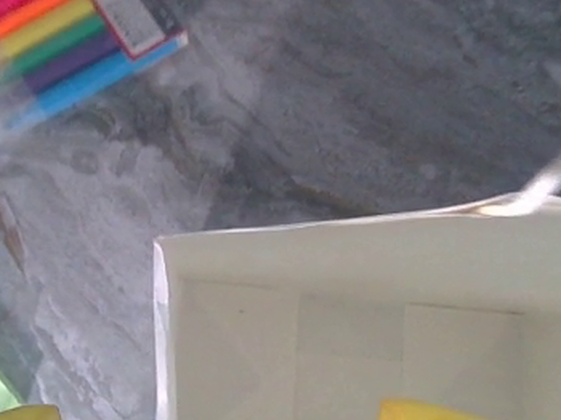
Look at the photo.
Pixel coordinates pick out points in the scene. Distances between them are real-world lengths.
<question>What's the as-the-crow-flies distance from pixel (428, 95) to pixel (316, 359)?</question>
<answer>7.2 inches</answer>
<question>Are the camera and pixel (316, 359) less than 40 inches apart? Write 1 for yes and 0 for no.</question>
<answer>1</answer>
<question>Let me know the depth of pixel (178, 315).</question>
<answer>14.6 inches</answer>
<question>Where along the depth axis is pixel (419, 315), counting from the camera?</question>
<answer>15.4 inches</answer>
